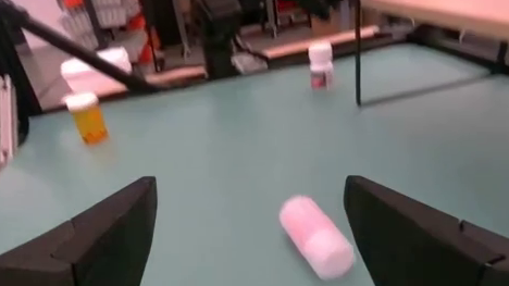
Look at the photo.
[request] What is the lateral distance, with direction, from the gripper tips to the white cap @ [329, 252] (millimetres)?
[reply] 66 millimetres right.
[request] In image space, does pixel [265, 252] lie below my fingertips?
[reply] Yes.
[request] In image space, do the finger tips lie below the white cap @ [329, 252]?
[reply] No.
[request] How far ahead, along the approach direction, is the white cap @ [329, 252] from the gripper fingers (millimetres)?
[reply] Roughly 98 millimetres.
